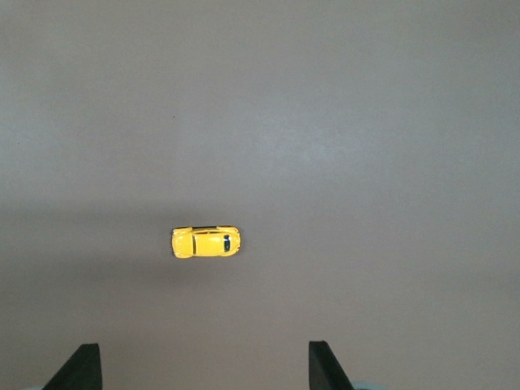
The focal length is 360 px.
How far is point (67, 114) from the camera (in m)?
0.55
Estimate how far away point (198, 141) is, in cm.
54.7
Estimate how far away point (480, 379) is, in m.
0.59
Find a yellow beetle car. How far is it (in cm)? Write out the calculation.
Location: (203, 240)
Edge pixels: (172, 243), (240, 240)
Apparent size = sqrt((240 - 172)**2 + (243 - 240)**2) = 68 px
True size ~ 10.1 cm
Distance = focal length * true size / apparent size = 360 * 10.1 / 68 = 53.5 cm
